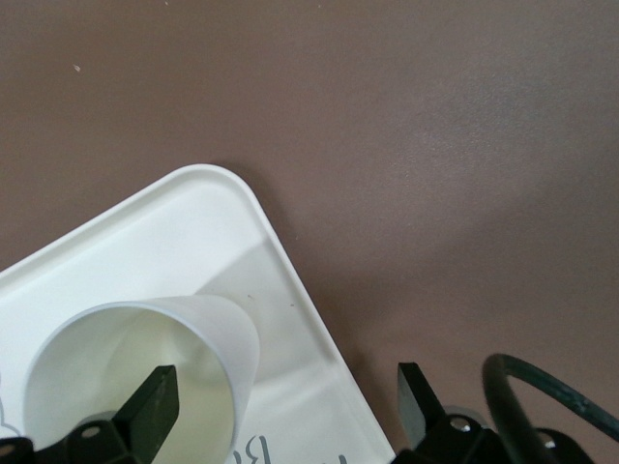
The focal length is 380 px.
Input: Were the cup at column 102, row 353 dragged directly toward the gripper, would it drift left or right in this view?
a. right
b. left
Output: a. right
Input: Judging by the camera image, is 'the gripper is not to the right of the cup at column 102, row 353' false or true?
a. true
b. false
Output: b. false
